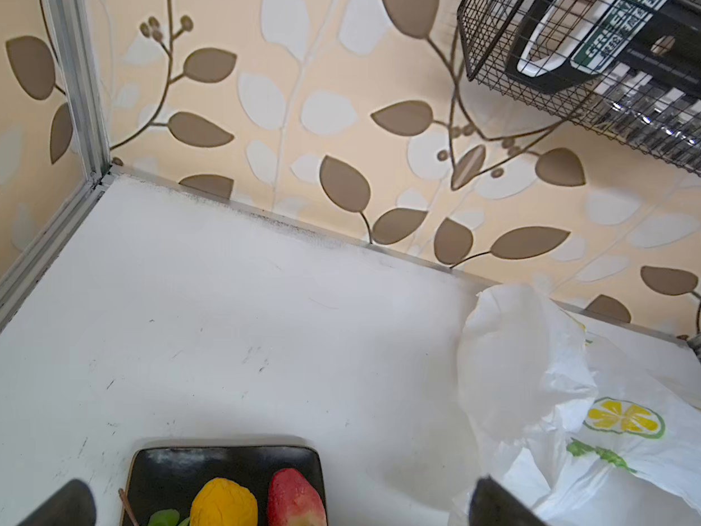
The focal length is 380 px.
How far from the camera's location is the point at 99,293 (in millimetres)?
453

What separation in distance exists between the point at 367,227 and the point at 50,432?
1.814ft

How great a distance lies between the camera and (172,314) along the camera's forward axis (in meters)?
0.475

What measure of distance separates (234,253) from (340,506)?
0.363 meters

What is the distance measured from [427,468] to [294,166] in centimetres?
45.9

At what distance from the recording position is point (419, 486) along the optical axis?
458 millimetres

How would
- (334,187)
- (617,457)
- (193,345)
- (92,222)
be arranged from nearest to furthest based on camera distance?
(617,457), (193,345), (92,222), (334,187)

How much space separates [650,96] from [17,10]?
67.1 centimetres

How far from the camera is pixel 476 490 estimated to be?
0.096 metres

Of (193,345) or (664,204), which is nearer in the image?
(193,345)

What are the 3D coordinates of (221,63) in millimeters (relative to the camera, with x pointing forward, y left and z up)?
(525, 185, 264)

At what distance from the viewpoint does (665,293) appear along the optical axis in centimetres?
78.6

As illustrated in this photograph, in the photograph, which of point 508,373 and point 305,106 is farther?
point 305,106

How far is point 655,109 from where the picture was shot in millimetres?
408

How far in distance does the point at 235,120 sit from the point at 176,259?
0.733 ft

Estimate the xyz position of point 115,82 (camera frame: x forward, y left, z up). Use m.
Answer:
(0.541, 0.364, 0.261)

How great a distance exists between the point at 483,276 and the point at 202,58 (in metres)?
0.604

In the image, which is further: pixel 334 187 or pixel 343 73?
pixel 334 187

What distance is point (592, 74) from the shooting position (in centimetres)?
39.4

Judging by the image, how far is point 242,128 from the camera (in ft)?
1.934

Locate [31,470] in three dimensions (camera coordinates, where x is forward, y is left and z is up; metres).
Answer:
(0.315, 0.320, -0.194)

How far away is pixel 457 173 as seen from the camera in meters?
0.634

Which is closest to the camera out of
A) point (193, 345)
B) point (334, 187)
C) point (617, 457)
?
point (617, 457)
